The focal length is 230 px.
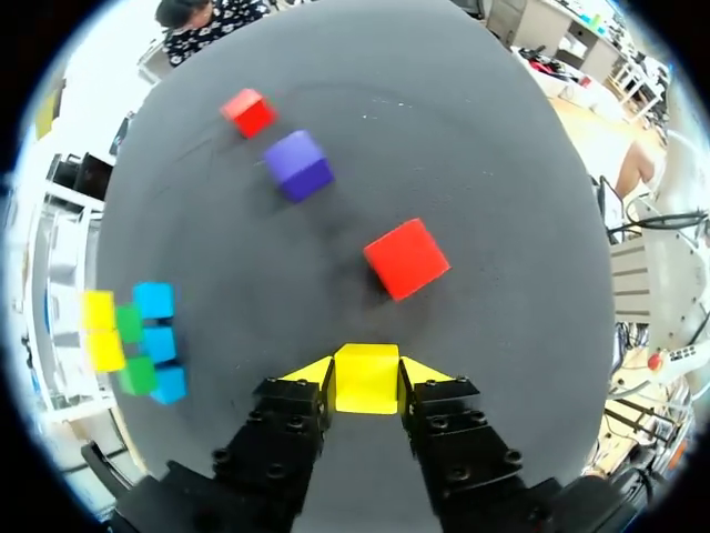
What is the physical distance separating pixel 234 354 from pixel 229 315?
0.096ft

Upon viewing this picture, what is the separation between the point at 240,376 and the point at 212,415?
0.210 ft

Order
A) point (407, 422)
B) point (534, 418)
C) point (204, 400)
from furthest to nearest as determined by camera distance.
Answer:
point (204, 400) → point (534, 418) → point (407, 422)

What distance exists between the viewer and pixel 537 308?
0.126 m

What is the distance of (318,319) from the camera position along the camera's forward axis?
14.1 centimetres

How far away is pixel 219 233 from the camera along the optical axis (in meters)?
0.156

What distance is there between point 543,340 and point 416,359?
93 millimetres

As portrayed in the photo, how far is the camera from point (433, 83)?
14.9 centimetres

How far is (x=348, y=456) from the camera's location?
0.130 metres

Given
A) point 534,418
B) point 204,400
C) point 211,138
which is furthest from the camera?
point 211,138

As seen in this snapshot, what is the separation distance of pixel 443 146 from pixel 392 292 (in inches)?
4.48

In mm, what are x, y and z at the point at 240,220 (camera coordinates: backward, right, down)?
(-154, -94, -38)

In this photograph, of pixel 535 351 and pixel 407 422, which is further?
pixel 535 351

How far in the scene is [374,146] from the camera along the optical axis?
0.148 m

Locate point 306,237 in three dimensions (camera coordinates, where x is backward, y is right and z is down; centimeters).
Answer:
(-14.7, -3.8, -2.2)

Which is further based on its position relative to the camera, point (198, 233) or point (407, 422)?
point (198, 233)

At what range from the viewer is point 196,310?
15.3cm

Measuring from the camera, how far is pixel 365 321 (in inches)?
5.43

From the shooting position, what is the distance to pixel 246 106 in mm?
131

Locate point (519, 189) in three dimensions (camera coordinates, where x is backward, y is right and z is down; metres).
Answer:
(-0.134, 0.111, -0.059)

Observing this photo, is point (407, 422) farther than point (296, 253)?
No

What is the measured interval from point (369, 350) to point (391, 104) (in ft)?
0.579

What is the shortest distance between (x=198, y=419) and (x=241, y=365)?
0.098 meters
